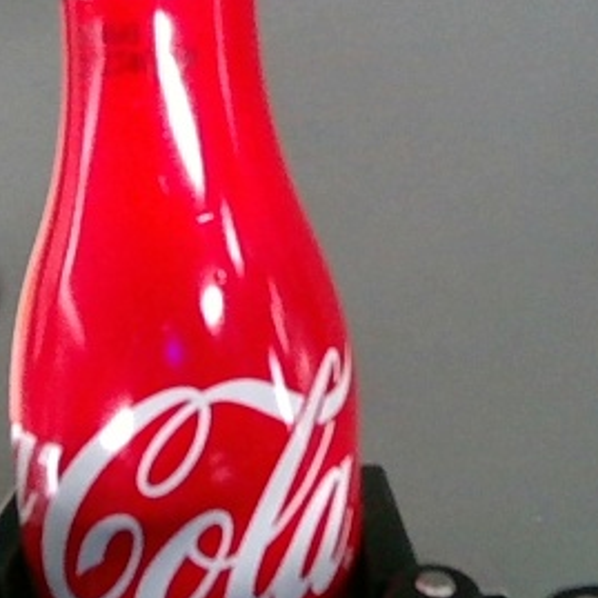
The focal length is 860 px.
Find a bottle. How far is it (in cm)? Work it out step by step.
Position in the image: (183, 410)
Edges: (26, 286), (330, 277)
Apparent span = sqrt((330 - 26)^2 + (286 - 277)^2) = 304 px
Physical span: about 4.2 cm
Distance from the camera = focal length * physical span / apparent span = 860 * 4.2 / 304 = 11.9 cm
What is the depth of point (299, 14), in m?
0.474
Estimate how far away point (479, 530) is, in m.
0.563
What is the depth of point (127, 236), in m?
0.111
